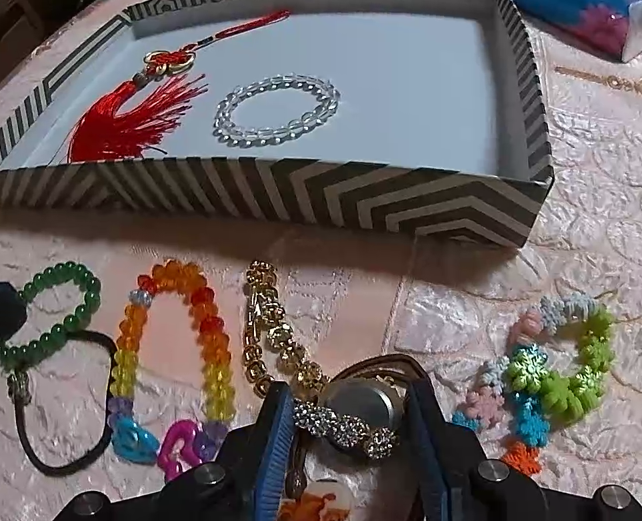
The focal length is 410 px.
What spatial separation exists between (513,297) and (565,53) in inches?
8.27

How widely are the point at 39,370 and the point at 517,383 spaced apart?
0.19m

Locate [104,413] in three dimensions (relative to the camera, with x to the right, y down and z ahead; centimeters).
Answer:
(-8.3, 5.6, 13.3)

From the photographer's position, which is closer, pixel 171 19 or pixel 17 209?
pixel 17 209

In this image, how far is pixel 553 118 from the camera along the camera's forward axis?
0.611 feet

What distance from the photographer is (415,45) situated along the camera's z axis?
23.5cm

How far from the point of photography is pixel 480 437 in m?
0.11

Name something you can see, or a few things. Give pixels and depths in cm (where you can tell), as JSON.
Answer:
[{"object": "rainbow bead bracelet", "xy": [204, 325]}, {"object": "gold chain", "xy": [271, 332]}, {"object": "watch", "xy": [362, 402], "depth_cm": 11.2}, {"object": "pastel flower bracelet", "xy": [571, 352]}]

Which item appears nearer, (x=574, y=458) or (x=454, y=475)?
(x=454, y=475)

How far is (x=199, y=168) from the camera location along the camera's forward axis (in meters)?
0.14

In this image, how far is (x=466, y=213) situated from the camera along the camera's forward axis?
13.2cm

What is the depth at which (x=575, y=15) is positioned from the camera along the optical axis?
223 millimetres

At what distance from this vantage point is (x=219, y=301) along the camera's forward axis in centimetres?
15.1

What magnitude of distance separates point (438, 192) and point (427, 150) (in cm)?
5.9

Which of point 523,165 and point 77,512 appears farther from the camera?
point 523,165

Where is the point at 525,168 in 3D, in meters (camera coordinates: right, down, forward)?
(0.077, -0.036, 0.140)

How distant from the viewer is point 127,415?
12.8cm

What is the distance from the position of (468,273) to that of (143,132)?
19.7 cm
